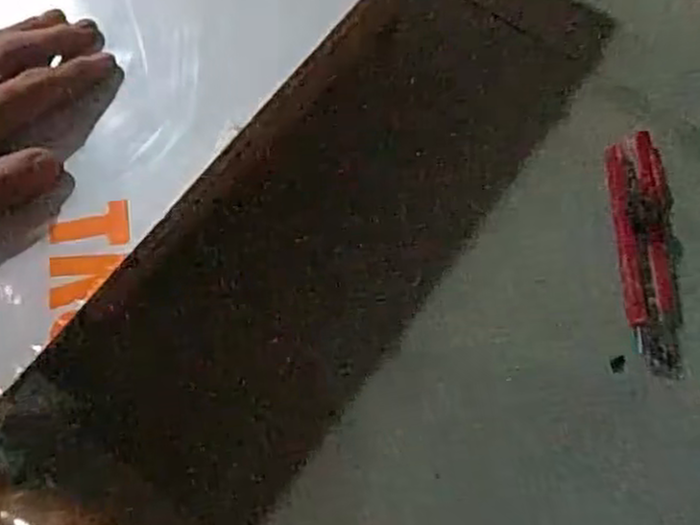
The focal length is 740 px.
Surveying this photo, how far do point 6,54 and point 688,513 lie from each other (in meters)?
0.45

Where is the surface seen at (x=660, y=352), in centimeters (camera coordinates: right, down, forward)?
(18.2, 5.3, 43.2)

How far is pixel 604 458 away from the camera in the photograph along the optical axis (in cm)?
42.2

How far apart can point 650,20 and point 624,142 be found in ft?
0.40

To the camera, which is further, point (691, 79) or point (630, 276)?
point (691, 79)

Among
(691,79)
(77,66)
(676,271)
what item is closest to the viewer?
(77,66)

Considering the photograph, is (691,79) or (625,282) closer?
(625,282)

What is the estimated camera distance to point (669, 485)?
16.21 inches

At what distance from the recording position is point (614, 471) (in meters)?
0.42

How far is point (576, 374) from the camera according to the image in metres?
0.44

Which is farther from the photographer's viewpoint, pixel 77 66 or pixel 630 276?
pixel 630 276

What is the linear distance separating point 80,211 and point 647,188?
397 millimetres

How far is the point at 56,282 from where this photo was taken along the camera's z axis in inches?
14.50

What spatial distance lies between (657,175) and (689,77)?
9.2 centimetres

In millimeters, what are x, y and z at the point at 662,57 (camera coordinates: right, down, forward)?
(221, -146, 521)

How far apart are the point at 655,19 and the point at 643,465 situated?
1.048 ft

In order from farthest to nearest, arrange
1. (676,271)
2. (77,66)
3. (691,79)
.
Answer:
(691,79) → (676,271) → (77,66)

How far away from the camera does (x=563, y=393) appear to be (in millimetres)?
434

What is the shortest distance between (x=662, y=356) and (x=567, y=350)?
0.05m

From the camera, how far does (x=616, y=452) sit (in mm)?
421

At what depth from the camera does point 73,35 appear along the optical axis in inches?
16.32

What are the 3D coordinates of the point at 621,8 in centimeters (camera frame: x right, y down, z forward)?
(20.3, -19.0, 55.0)

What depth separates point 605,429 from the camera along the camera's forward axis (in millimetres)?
426
